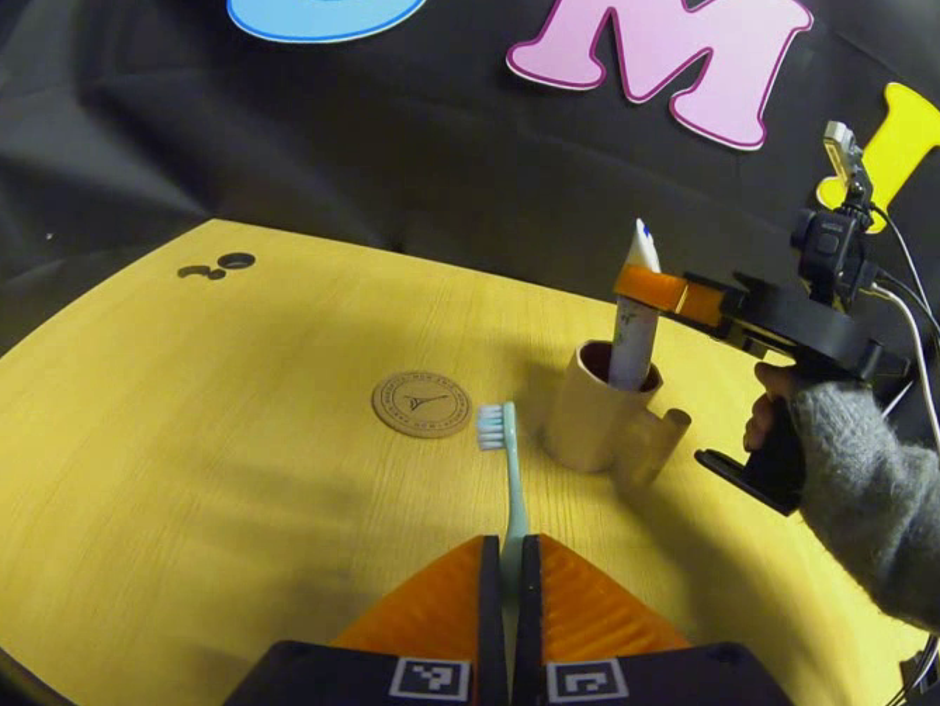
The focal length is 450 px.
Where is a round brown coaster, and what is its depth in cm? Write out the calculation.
Pixel: (422, 402)
Edge pixels: (371, 405), (472, 405)
Span in pixels = 472 - 371 = 101 px
Actual span ≈ 9.3 cm
Distance from the camera = focal length * actual span / span in pixels = 450 * 9.3 / 101 = 41.4 cm
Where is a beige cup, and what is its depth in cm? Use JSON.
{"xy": [595, 432], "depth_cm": 34.1}
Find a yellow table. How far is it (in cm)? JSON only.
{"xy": [151, 461], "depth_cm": 24.4}
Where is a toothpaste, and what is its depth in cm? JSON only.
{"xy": [634, 307], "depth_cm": 31.5}
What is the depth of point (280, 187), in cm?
54.4
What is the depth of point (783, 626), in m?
0.237
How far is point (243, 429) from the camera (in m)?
0.308
